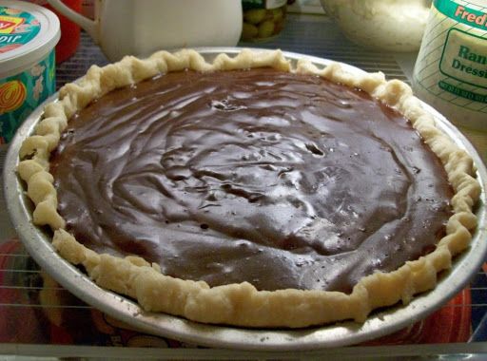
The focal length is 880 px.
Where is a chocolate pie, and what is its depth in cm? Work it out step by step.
Pixel: (250, 187)
Edge pixels: (22, 164), (471, 210)
Span in the image = √((471 − 22)² + (210 − 164)²) = 451 px
Actual span ≈ 24.3 cm
Depth = focal length × actual span / span in the image = 880 × 24.3 / 451 = 47.4 cm
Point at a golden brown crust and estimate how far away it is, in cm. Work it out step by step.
Pixel: (246, 294)
Edge pixels: (18, 172), (471, 237)
Span in the image = √((471 − 18)² + (237 − 172)²) = 458 px
Actual span ≈ 21.7 cm
Depth = focal length × actual span / span in the image = 880 × 21.7 / 458 = 41.7 cm
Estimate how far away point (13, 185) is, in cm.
45.7
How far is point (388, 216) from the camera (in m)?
0.462
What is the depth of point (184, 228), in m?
0.445
